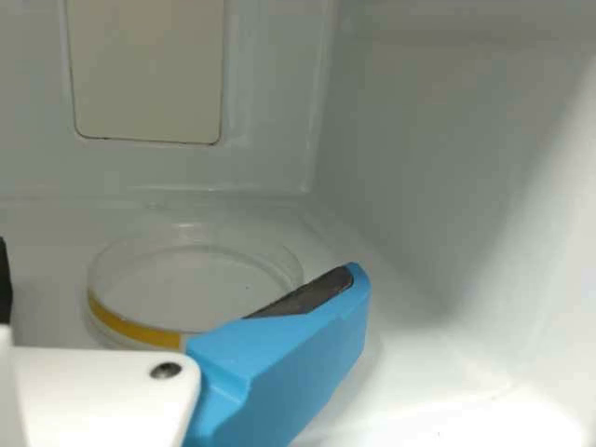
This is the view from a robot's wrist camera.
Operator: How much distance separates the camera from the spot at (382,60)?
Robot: 10.9 inches.
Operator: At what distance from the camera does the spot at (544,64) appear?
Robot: 6.6 inches.
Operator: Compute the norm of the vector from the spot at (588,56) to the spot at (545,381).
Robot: 4.9 inches.
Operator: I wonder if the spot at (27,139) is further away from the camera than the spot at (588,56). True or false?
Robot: True.
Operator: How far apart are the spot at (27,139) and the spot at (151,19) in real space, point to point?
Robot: 5.0 inches.
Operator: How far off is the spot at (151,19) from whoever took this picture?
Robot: 11.8 inches.
